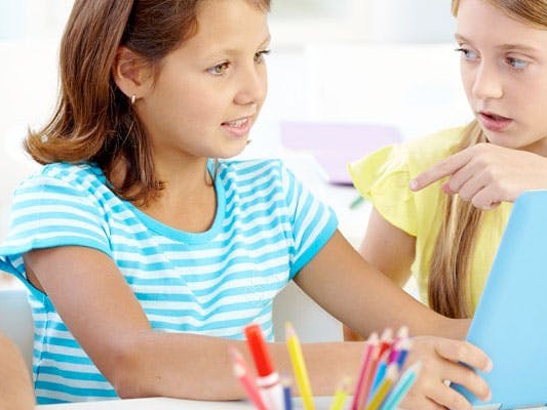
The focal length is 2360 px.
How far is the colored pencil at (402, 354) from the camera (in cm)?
150.2
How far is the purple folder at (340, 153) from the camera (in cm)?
261.7
